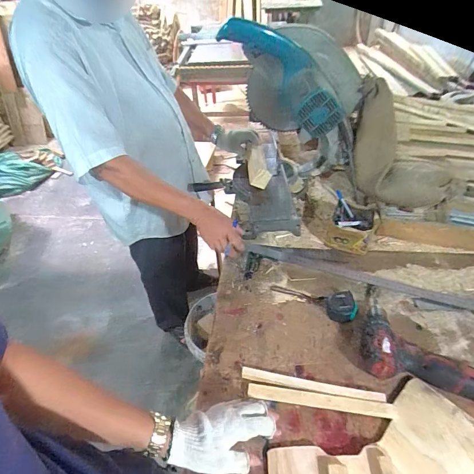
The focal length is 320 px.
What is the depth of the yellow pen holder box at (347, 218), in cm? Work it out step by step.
Edges: (339, 191), (328, 246)
Physical size ≈ 14.8 cm
Apparent size = √((339 - 328)² + (246 - 191)²) = 56 px
Distance from the camera = focal length · physical size / apparent size = 320 · 14.8 / 56 = 84.6 cm
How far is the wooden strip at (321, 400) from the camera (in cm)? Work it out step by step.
Edges: (247, 390), (396, 413)
Physical size ≈ 26.5 cm
Apparent size = √((396 - 247)² + (413 - 390)²) = 151 px
Distance from the camera = focal length · physical size / apparent size = 320 · 26.5 / 151 = 56.2 cm
